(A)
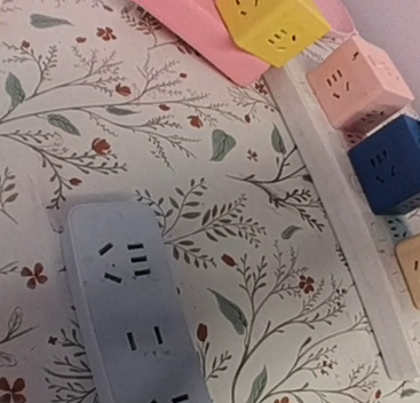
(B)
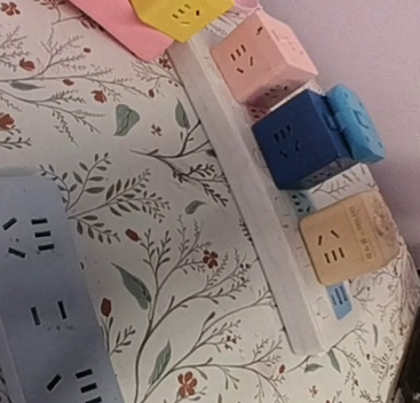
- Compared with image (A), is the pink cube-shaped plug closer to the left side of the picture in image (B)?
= yes
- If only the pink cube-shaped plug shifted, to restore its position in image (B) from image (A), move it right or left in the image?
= left
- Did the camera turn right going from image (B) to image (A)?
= no
